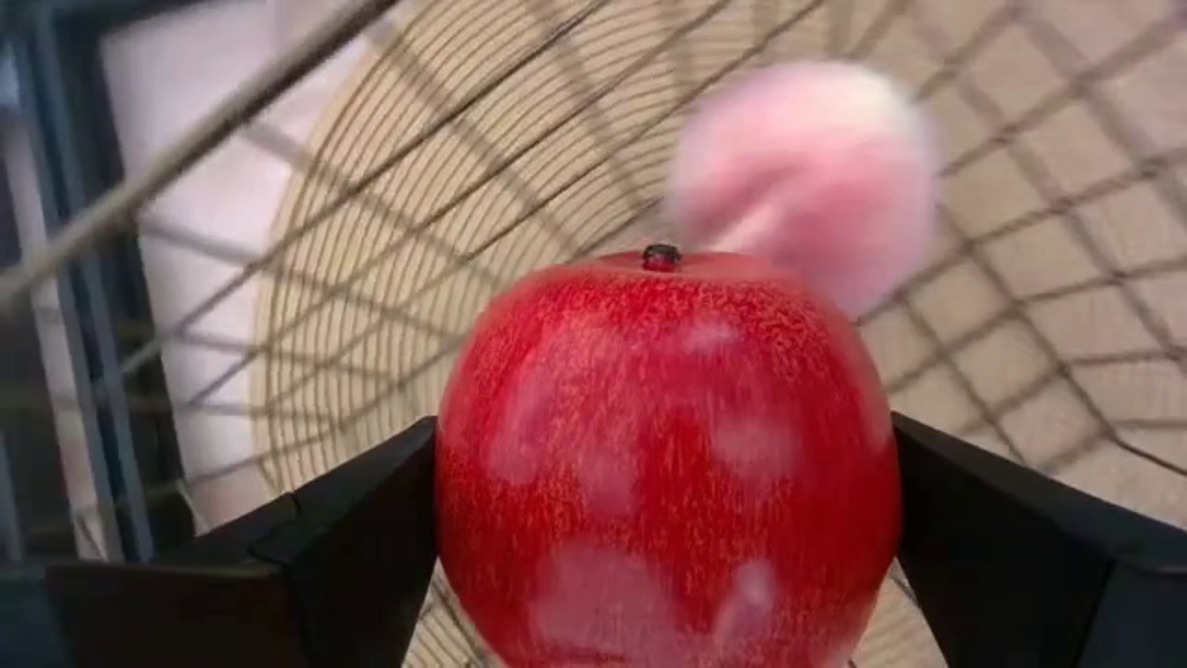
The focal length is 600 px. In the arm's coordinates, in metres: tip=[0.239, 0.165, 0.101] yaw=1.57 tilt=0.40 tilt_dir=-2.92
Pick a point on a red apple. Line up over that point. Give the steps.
Red apple: pixel (668, 466)
Spot straight below the gripper: (654, 445)
Gap right in the image ≈ 0.002 m
Gap up in the image ≈ 0.002 m
Image right, in the arm's axes = (cos(yaw), sin(yaw)) = (cos(1.57), sin(1.57)) = (0.001, 1.000)
Image up, in the arm's axes = (-sin(yaw), cos(yaw)) = (-1.000, 0.001)
Move = gap right × image right + gap up × image up = 0.002 × (0.001, 1.000) + 0.002 × (-1.000, 0.001) = (-0.002, 0.002) m
New position = tip + move = (0.239, 0.165) + (-0.002, 0.002) = (0.237, 0.167) m
Length of the move = √((-0.002)² + 0.002²) = 0.003 m
Lined up before the move (within 0.02 m)? 0.003 < 0.02, so yes
